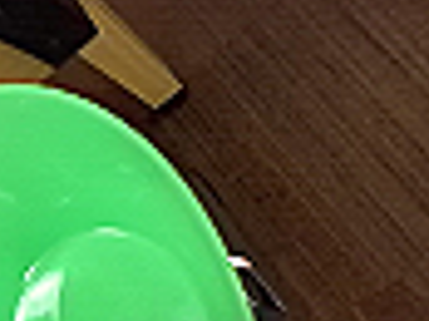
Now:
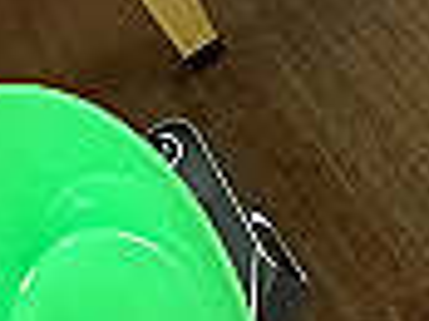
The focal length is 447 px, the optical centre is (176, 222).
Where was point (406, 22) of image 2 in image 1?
[345, 60]
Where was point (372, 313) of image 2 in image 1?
[340, 313]
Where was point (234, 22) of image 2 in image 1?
[194, 66]
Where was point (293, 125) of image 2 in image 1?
[257, 157]
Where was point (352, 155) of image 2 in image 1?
[310, 180]
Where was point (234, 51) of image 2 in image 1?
[198, 95]
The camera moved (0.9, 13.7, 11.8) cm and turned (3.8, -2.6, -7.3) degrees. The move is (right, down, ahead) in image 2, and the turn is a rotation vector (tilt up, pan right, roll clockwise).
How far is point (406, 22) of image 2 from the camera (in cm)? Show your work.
Same point in image 1: (345, 60)
Lens distortion: small
With the camera's turn undone = (345, 60) rotated by (-3.8, 2.6, 7.3) degrees = (382, 114)
Disparity in y = 114 - 22 = 92 px
Pixels from centre = 114 - 222 = -108 px
Depth = (focal length × move down - pixels from centre × move ahead) / disparity = (447 × 13.7 - (-108) × 11.8) / 92 = (6123.9 - (-1274.4)) / 92 = 7398.3 / 92 = 80.4 cm
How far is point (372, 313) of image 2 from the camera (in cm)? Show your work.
Same point in image 1: (340, 313)
Lens distortion: small
With the camera's turn undone = (340, 313) rotated by (-3.8, 2.6, 7.3) degrees = (351, 368)
Disparity in y = 368 - 313 = 55 px
Pixels from centre = 368 - 222 = 146 px
Depth = (focal length × move down - pixels from centre × move ahead) / disparity = (447 × 13.7 - 146 × 11.8) / 55 = (6123.9 - 1722.8) / 55 = 4401.1 / 55 = 80.0 cm
